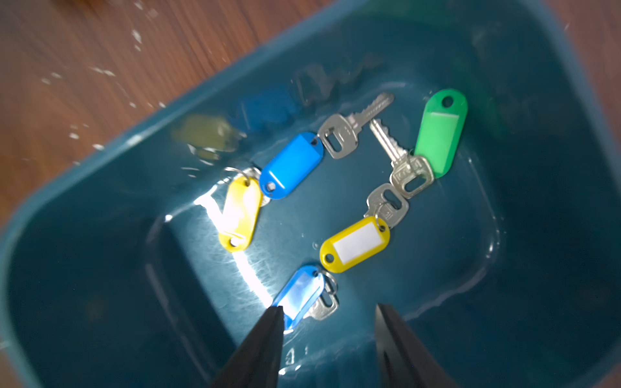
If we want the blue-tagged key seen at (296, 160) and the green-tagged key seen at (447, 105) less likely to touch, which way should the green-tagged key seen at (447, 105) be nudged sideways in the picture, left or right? Right.
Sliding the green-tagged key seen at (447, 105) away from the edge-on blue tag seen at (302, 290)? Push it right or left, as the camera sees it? Right.
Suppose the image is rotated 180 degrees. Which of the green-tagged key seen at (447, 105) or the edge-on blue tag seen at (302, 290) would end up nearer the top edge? The edge-on blue tag.
